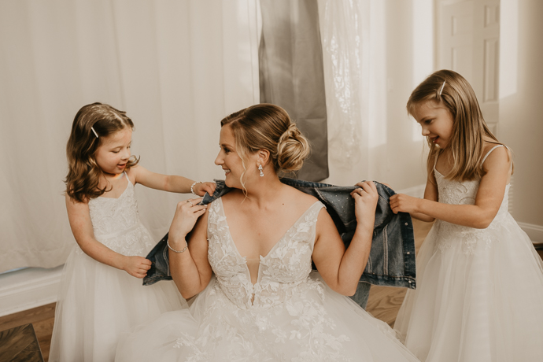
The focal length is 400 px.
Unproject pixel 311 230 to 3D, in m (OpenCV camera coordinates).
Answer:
(0.13, 0.16, 1.35)

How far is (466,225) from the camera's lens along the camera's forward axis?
1.59m

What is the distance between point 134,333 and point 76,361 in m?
0.57

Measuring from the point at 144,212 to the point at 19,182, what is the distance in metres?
0.81

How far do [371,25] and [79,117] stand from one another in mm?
3530

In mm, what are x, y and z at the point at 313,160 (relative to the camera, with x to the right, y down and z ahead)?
(399, -191, 3868)

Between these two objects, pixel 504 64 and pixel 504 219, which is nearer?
pixel 504 219

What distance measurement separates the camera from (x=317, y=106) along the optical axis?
379 centimetres

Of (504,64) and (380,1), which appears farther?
(380,1)

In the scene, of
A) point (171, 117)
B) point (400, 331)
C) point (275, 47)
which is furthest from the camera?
point (275, 47)

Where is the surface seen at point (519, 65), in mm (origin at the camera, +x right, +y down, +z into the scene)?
(2080, -966, 3485)

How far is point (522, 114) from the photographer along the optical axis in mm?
3527

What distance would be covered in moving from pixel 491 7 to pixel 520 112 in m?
1.67

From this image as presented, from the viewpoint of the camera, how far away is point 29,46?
240cm

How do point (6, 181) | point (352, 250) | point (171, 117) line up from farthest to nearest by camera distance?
point (171, 117), point (6, 181), point (352, 250)

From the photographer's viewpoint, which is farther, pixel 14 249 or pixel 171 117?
pixel 171 117

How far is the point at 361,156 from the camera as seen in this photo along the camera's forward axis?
4300 mm

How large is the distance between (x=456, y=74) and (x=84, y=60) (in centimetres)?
218

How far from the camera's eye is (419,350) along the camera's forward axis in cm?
179

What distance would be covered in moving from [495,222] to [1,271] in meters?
2.75

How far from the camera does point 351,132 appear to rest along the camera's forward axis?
13.5 ft

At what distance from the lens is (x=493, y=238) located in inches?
67.5

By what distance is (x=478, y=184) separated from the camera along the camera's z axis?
5.55 ft
